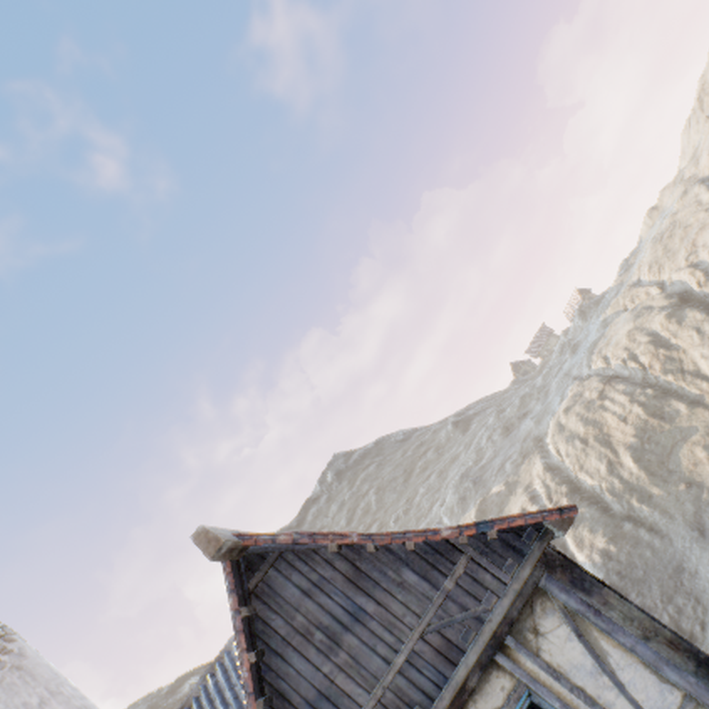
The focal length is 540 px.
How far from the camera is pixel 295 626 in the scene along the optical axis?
5.92 m

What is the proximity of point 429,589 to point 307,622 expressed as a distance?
54.9 inches

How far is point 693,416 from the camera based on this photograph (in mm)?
31260

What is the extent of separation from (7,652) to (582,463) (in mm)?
39736

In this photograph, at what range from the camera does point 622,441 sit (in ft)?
118

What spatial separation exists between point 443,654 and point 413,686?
439mm

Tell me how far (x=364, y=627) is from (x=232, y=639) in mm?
3887

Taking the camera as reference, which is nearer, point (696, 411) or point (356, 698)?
point (356, 698)

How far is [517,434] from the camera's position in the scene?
6167 cm

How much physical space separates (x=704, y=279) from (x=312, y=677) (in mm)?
40799

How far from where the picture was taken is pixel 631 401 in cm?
3753

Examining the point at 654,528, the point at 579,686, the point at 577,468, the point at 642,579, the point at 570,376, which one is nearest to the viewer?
the point at 579,686

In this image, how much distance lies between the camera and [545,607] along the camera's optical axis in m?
5.56

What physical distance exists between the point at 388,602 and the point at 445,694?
1064mm

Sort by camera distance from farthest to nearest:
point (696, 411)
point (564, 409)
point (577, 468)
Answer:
point (564, 409)
point (577, 468)
point (696, 411)

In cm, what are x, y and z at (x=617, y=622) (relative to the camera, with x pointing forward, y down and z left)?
(535, 289, -285)

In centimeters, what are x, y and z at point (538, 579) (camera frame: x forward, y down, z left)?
(564, 249, -207)

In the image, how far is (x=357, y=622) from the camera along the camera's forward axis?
5.79m

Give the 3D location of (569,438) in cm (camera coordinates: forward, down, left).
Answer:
(4308, 712, -1832)

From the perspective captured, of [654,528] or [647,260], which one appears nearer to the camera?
[654,528]

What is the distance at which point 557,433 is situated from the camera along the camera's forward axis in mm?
45466

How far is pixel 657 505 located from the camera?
29.7 m

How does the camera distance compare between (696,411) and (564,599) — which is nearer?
(564,599)
